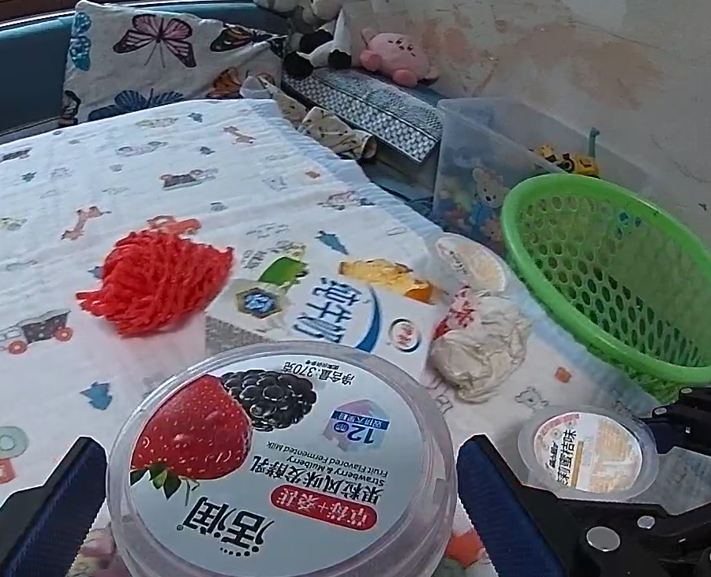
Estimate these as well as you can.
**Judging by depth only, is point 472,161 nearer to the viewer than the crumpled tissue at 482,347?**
no

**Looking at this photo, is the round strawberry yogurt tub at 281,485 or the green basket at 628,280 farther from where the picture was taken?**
the green basket

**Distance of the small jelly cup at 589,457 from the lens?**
Roughly 193mm from the viewpoint.

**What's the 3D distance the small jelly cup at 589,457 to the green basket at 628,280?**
~401mm

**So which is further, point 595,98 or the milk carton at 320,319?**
That would be point 595,98.

